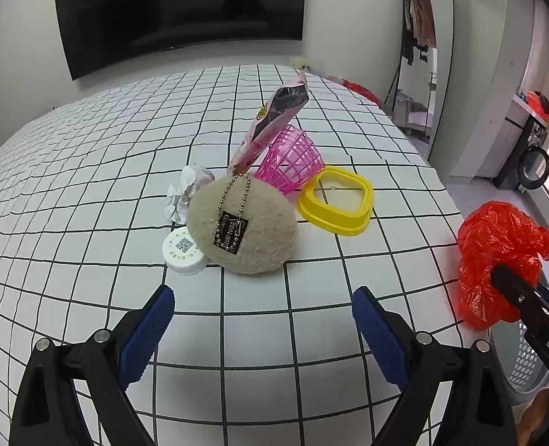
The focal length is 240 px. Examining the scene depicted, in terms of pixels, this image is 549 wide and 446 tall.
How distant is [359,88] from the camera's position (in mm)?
1183

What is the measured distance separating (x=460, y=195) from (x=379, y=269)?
5.817 feet

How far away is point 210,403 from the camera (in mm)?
112

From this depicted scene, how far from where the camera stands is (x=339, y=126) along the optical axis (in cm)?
31.7

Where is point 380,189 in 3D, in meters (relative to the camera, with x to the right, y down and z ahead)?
(0.115, -0.036, 0.236)

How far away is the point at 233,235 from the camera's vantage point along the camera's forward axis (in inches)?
5.43

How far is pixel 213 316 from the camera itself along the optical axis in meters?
0.150

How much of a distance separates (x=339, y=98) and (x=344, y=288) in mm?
366

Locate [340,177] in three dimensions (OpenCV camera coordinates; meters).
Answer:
(0.066, -0.045, 0.226)

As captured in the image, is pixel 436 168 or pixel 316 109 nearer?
pixel 316 109

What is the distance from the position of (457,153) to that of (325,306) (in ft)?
5.600

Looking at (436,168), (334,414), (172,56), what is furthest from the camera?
(436,168)

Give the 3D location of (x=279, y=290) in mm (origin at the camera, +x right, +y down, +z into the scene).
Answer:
(4, 48, 165)

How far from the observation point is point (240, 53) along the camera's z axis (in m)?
1.061

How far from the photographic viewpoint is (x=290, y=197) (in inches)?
8.73

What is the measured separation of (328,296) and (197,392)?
0.113m

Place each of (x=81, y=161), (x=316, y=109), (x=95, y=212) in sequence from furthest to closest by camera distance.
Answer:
(x=316, y=109) > (x=81, y=161) > (x=95, y=212)

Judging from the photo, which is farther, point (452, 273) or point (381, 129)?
point (381, 129)

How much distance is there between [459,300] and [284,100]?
0.207m

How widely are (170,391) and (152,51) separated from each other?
144.0cm

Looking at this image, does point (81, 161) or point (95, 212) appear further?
point (81, 161)

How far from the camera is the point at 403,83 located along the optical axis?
1177 mm

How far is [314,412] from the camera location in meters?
0.111
